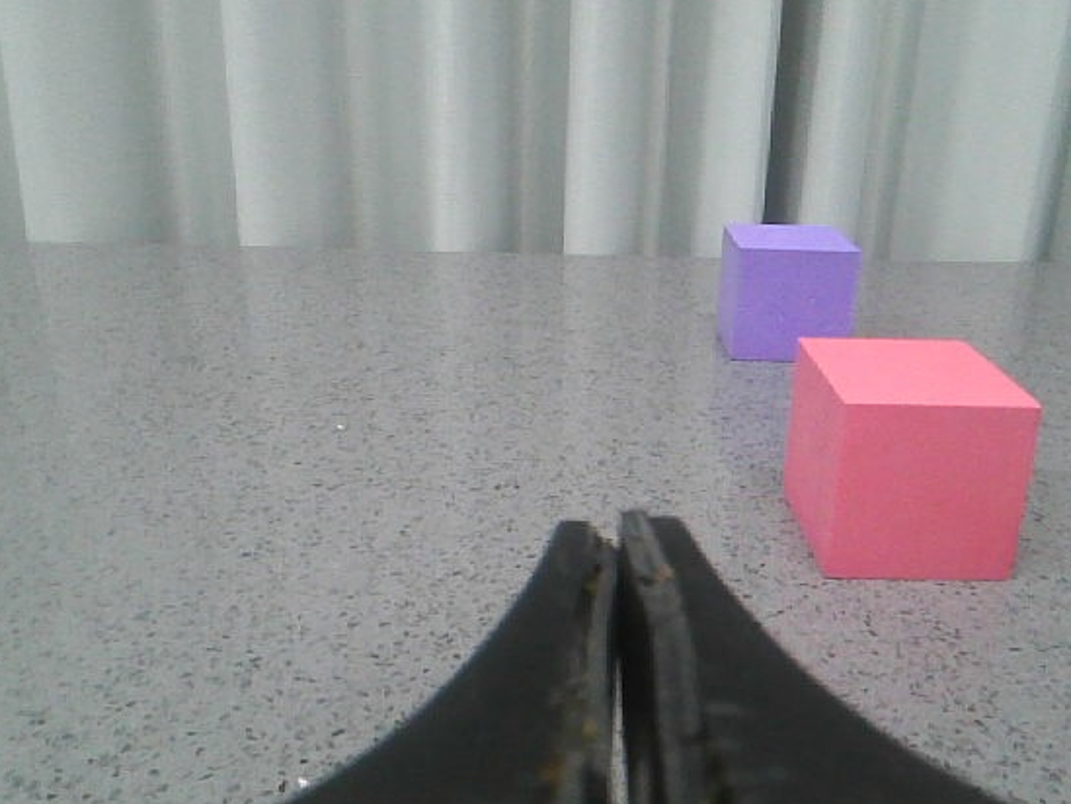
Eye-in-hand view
**Quick one: in the image, is the pinkish-red cube near (913, 436) down or up from the purple cube near (789, 276)? Answer in JSON.**
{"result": "down"}

**Which way, closer to the camera or farther from it, must the pinkish-red cube near (913, 436) be carried to arrive at the purple cube near (789, 276)? Answer in JSON.**
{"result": "farther"}

**To get the purple cube near (789, 276) to the horizontal middle of the wrist-camera image, which way does it need to be moved sideways? Answer in JSON.**
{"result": "left"}

**Does the pinkish-red cube near (913, 436) have a width smaller than 15 cm? Answer in JSON.**
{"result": true}

